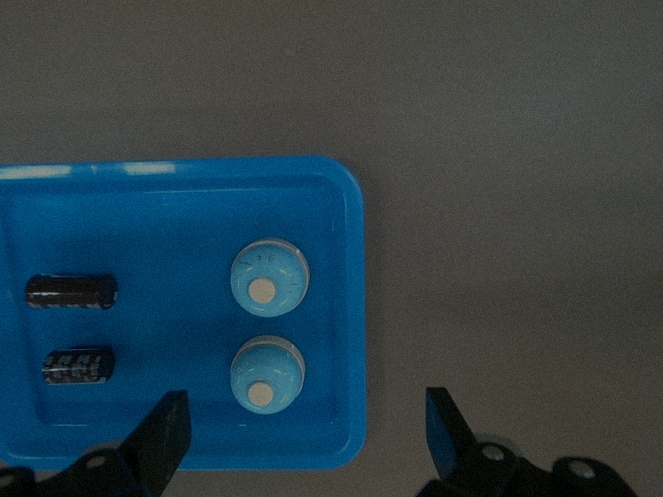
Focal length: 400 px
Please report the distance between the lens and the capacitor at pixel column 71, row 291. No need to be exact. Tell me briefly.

32 cm.

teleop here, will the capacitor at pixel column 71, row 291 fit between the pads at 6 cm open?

Yes.

